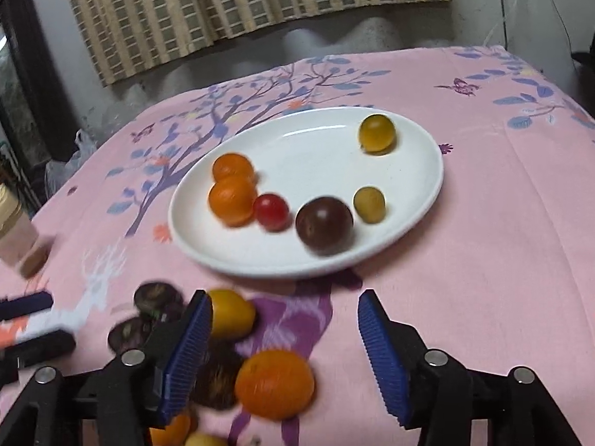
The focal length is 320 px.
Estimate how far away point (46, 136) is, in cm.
126.4
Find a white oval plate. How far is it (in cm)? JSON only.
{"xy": [429, 175], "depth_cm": 23.8}
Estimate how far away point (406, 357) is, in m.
0.077
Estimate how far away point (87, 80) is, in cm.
125.7
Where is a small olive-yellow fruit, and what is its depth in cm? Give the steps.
Pixel: (368, 203)
Endpoints: (366, 186), (373, 223)
Size in pixels = √((373 - 366)² + (223 - 186)²) = 38 px
True size ≈ 2.8 cm
Depth = focal length · true size / size in pixels = 320 · 2.8 / 38 = 23.6 cm
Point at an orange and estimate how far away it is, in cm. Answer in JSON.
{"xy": [274, 383], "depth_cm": 13.9}
